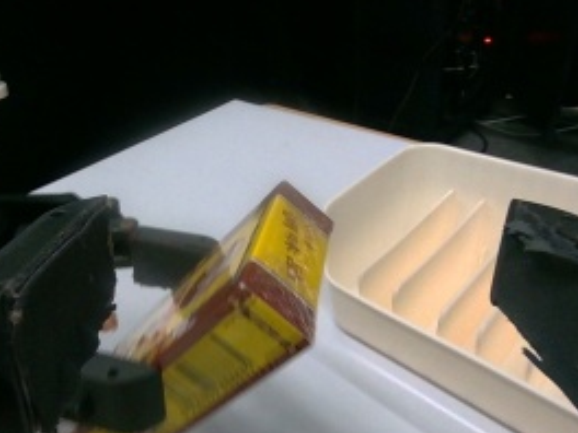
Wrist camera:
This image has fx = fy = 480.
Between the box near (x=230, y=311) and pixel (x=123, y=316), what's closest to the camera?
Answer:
box near (x=230, y=311)
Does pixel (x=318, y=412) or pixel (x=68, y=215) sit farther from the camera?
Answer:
pixel (x=318, y=412)
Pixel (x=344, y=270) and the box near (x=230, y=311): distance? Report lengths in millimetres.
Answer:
240
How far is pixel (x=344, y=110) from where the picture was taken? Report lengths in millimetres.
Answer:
1696
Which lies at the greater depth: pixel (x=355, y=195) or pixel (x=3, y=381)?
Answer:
pixel (x=355, y=195)
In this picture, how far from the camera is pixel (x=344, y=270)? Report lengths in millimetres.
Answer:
344
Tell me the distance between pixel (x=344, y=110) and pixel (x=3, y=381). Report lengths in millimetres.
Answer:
1699
